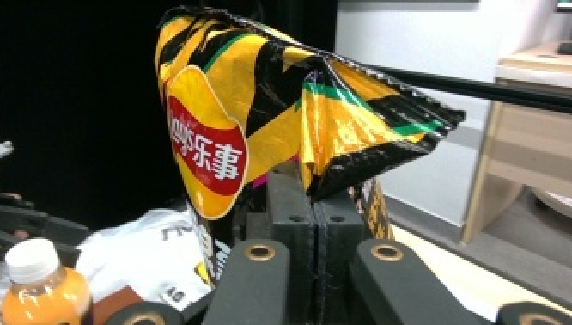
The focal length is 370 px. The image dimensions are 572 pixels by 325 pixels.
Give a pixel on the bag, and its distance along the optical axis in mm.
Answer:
(265, 126), 117 mm

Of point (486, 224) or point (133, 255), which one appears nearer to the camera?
point (133, 255)

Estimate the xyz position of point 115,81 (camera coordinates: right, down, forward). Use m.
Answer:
(-0.578, -0.275, 1.242)

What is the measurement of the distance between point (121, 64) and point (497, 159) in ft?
4.479

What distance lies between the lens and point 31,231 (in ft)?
1.175

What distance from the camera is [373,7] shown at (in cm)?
149.8

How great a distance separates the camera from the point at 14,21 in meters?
0.998

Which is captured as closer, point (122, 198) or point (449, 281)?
point (449, 281)

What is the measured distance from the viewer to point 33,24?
1.032m

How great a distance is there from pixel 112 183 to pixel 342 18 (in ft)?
3.770

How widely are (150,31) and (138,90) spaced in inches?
8.12

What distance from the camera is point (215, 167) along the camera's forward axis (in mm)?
140

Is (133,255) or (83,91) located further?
(83,91)

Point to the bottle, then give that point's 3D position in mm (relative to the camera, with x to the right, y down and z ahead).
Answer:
[47, 306], at (-167, 101, 249)

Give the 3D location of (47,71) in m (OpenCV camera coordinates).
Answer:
(-0.723, -0.276, 1.092)

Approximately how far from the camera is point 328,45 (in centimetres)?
145.9

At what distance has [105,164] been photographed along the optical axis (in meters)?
1.302

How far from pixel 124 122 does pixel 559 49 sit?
1534 millimetres

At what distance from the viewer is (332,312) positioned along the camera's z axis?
83 mm
